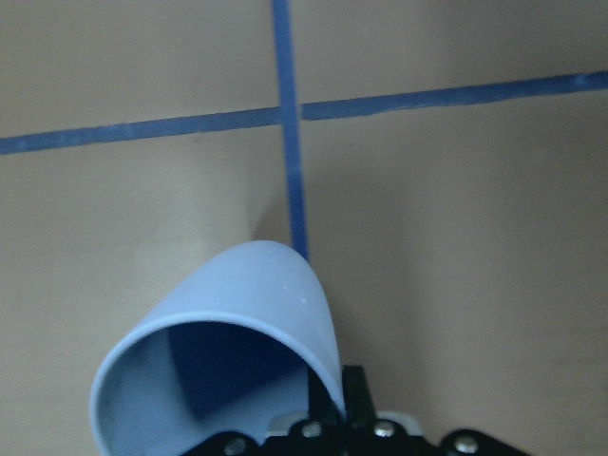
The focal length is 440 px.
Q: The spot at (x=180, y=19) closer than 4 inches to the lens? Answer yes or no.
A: No
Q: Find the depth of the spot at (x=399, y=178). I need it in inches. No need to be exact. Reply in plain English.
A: Somewhere near 10 inches.
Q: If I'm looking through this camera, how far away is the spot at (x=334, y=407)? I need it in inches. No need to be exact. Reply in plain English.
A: It's about 5 inches away.
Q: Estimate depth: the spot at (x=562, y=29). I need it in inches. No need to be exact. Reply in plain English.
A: The spot at (x=562, y=29) sits about 10 inches away.
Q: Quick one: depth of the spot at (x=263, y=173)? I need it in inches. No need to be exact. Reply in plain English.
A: About 11 inches.
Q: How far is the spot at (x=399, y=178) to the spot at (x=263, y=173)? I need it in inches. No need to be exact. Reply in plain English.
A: roughly 3 inches
